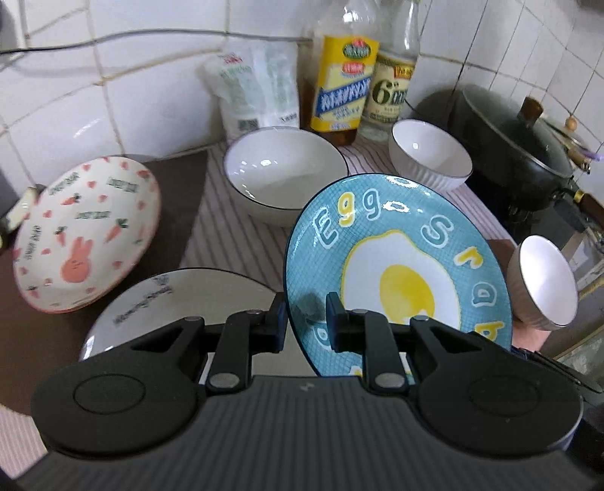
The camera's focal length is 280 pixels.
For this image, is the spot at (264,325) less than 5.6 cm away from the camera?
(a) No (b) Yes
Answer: (a)
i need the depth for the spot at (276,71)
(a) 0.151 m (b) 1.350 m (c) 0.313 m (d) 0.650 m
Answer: (c)
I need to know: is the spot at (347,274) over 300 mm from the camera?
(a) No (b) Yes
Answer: (a)
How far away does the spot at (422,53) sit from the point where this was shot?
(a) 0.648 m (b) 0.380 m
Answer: (b)
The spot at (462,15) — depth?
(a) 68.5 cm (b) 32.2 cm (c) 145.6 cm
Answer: (b)
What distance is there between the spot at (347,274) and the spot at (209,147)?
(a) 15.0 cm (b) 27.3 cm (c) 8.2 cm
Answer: (b)
